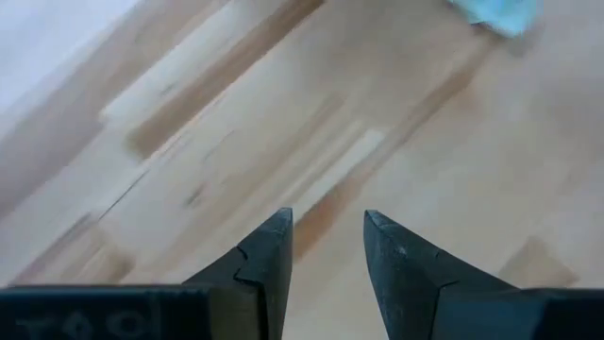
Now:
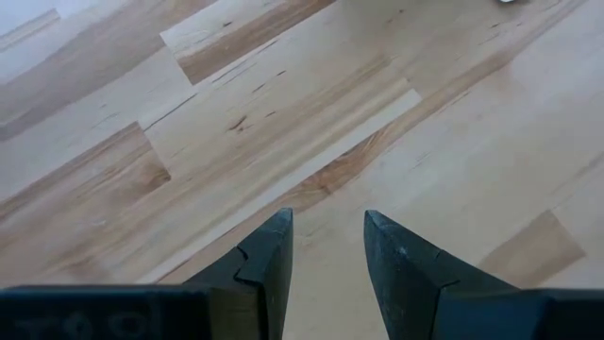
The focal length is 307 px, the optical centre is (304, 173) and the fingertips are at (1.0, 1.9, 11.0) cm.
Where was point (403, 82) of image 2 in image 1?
[361, 122]
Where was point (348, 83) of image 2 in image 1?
[306, 130]
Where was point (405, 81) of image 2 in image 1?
[363, 120]
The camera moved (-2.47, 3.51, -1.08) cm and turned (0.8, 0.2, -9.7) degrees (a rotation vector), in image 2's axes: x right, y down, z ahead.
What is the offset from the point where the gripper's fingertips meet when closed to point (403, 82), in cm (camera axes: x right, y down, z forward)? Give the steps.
Same point in image 1: (361, 122)
Lens distortion: small
With the camera's turn undone = (361, 122) rotated by (-0.8, -0.2, 9.7) degrees = (367, 137)
Disparity in y = 137 − 82 = 55 px
Pixels from centre = 137 − 173 = -36 px
Depth = (focal length × move down − pixels from centre × move ahead) / disparity = (307 × 3.51 − (-36) × (-1.08)) / 55 = (1077.57 − 38.88) / 55 = 1038.69 / 55 = 18.9 cm
Right of the camera = (x − centre x) × depth / focal length = (403 − 304) × 18.9 / 307 = 6.1 cm
Down from the camera = (y − centre y) × depth / focal length = (82 − 173) × 18.9 / 307 = -5.6 cm
Offset = (right, down, depth) − fingertips = (6.1, -5.6, 18.9) − (1.0, 1.9, 11.0) = (5.1, -7.5, 7.9) cm
Between the fingers? no
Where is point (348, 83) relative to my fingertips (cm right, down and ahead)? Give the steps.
Same point in image 1: (306, 130)
Lens distortion: small
With the camera's turn undone = (306, 130) rotated by (-0.8, -0.2, 9.7) degrees = (312, 135)
Disparity in y = 135 − 83 = 52 px
Pixels from centre = 135 − 173 = -38 px
Depth = (focal length × move down − pixels from centre × move ahead) / disparity = (307 × 3.51 − (-38) × (-1.08)) / 52 = (1077.57 − 41.04) / 52 = 1036.53 / 52 = 19.9 cm
Right of the camera = (x − centre x) × depth / focal length = (348 − 304) × 19.9 / 307 = 2.9 cm
Down from the camera = (y − centre y) × depth / focal length = (83 − 173) × 19.9 / 307 = -5.8 cm
Offset = (right, down, depth) − fingertips = (2.9, -5.8, 19.9) − (1.0, 1.9, 11.0) = (1.9, -7.7, 8.9) cm
Between the fingers? no
